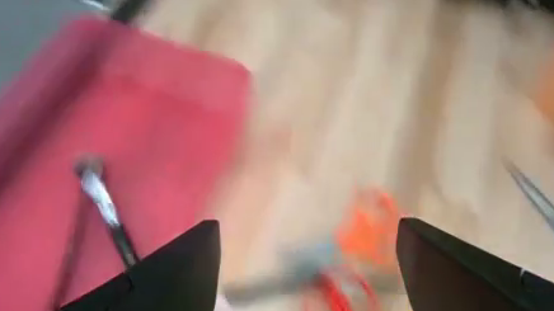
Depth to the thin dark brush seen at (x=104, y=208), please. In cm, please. 35.0cm.
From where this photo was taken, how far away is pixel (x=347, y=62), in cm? 44.6cm.
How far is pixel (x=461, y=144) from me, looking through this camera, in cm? 40.1cm.
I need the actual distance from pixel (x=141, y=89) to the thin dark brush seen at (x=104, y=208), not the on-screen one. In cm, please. 13.3cm.
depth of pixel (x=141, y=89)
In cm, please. 42.0cm.
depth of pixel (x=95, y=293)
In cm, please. 6.4cm.
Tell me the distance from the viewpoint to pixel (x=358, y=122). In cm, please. 40.9cm.
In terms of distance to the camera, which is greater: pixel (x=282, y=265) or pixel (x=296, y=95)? Pixel (x=296, y=95).
